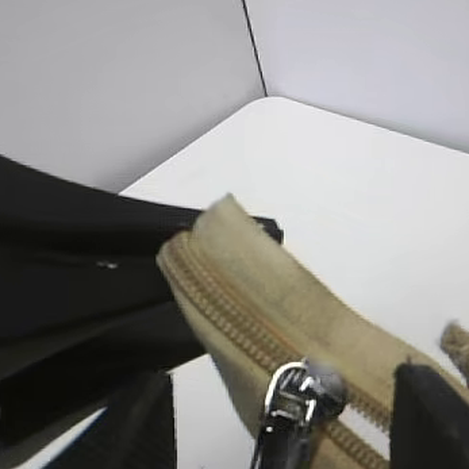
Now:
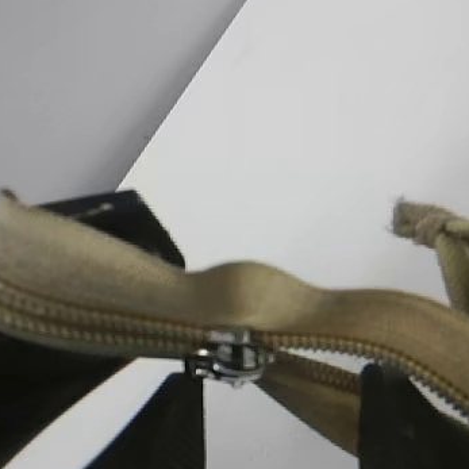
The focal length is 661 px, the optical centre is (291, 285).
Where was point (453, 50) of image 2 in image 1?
[401, 241]
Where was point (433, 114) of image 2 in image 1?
[374, 287]
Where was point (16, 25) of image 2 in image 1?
[2, 78]
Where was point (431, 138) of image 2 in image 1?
[369, 307]
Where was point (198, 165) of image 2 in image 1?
hidden
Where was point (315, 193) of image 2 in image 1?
hidden
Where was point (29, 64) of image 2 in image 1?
out of view
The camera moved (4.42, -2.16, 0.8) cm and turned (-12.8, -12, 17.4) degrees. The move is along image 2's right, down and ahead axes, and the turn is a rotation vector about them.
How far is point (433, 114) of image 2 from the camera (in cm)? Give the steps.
Same point in image 1: (374, 287)
Lens distortion: small
Without the rotation = (374, 287) rotated by (12.8, 12, -17.4) degrees = (497, 85)
Shift in x = 497 − 433 = 64 px
Pixels from centre = 497 − 291 = 206 px
Depth = (focal length × move right − pixels from centre × move ahead) / shift = (661 × 4.42 − 206 × 0.8) / 64 = (2921.62 − 164.8) / 64 = 2756.82 / 64 = 43.1 cm
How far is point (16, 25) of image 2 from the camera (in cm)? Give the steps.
Same point in image 1: (2, 78)
Lens distortion: small
Without the rotation = (2, 78) rotated by (12.8, 12, -17.4) degrees = (68, 7)
Shift in x = 68 − 16 = 52 px
Pixels from centre = 68 − 291 = -223 px
Depth = (focal length × move right − pixels from centre × move ahead) / shift = (661 × 4.42 − (-223) × 0.8) / 52 = (2921.62 − (-178.4)) / 52 = 3100.02 / 52 = 59.6 cm
